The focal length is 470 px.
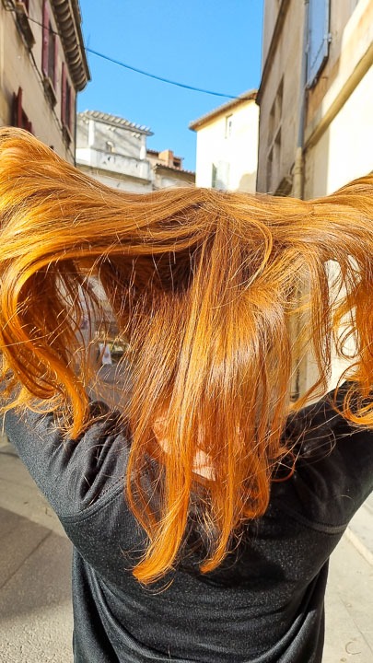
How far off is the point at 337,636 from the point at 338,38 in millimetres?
5146

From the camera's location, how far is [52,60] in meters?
9.71

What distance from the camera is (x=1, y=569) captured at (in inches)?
93.9

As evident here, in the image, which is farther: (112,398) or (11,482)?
(11,482)

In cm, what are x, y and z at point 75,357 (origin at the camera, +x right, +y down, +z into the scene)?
(-15, 4, 64)

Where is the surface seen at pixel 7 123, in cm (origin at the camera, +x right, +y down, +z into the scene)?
(-236, -274, 616)

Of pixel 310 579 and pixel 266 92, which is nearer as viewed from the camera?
pixel 310 579

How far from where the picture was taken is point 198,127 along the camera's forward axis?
22.0 metres

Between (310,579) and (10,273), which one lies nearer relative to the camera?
(10,273)

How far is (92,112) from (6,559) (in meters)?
22.0

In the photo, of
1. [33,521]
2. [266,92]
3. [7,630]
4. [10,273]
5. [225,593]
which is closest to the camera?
[10,273]

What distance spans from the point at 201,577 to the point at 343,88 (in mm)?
4652

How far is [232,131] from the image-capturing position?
768 inches

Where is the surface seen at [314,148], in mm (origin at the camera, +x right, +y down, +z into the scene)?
(1570, -2242, 5727)

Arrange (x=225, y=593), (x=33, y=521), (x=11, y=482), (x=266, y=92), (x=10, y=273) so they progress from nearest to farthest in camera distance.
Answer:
(x=10, y=273) → (x=225, y=593) → (x=33, y=521) → (x=11, y=482) → (x=266, y=92)

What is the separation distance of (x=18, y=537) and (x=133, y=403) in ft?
8.40

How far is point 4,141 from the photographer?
58 centimetres

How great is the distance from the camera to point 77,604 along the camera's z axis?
0.78 metres

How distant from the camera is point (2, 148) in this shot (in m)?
0.56

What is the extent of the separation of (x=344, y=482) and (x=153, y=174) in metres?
23.3

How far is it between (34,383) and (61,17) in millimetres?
11517

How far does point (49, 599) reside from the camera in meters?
2.18

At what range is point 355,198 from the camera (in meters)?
0.57
